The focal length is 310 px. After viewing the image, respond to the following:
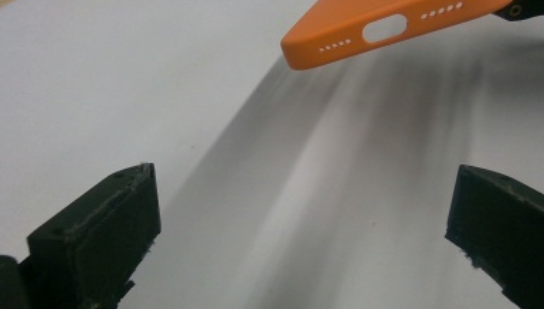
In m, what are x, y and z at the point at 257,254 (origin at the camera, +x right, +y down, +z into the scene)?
(-0.008, 0.055, 0.171)

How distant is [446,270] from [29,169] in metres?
0.26

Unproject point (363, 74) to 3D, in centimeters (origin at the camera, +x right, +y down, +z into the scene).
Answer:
(7.8, -6.9, 26.3)

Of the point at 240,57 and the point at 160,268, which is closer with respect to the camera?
the point at 160,268

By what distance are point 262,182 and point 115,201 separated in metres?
0.13

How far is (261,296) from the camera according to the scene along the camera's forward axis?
0.519ft

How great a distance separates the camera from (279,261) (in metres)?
0.17

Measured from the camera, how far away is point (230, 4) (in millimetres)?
311

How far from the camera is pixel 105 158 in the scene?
202 millimetres

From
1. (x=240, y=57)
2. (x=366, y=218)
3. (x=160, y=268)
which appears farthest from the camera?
(x=240, y=57)

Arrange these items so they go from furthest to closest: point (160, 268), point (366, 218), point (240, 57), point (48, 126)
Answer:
point (240, 57)
point (48, 126)
point (366, 218)
point (160, 268)

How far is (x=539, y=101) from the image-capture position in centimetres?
25.7

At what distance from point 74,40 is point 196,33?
10.4cm

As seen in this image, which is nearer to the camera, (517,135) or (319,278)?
(319,278)

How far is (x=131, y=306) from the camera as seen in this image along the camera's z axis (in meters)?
0.15

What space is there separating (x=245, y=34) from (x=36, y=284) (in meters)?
0.27

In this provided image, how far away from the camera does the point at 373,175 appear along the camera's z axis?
20.5cm

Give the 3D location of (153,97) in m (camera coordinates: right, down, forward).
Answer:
(-0.090, -0.043, 0.234)

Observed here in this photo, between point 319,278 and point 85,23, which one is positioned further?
point 85,23

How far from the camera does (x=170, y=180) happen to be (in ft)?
0.64

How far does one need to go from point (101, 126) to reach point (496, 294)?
265mm

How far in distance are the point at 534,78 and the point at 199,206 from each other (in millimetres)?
312

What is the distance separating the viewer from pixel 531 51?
29.7cm
